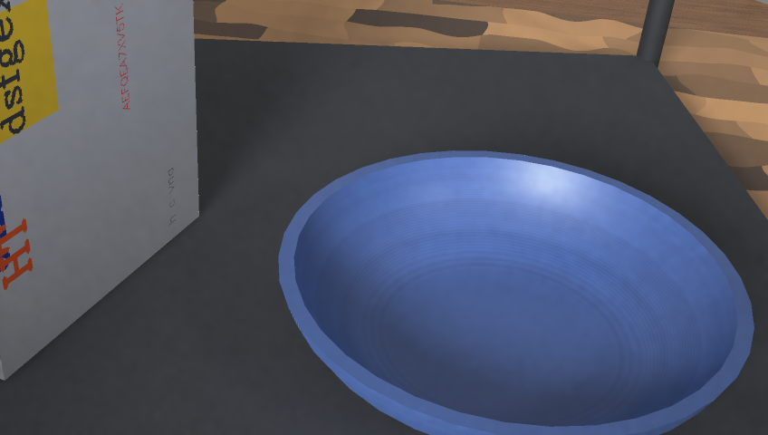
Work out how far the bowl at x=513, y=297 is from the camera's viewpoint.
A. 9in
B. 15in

A

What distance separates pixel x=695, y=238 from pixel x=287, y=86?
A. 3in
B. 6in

B

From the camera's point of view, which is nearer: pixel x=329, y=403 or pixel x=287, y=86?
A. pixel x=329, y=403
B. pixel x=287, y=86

A

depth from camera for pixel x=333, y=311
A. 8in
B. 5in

A

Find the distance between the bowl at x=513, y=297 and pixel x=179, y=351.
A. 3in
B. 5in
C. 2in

A

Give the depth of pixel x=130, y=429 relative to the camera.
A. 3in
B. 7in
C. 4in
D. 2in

B

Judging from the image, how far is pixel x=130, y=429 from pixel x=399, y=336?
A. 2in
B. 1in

A

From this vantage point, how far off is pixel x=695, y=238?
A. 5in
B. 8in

B

